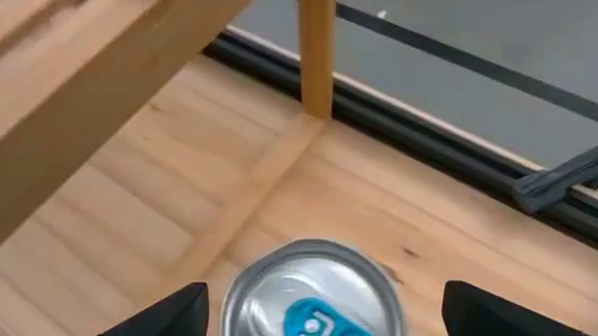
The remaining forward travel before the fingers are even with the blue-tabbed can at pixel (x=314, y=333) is 73 mm.
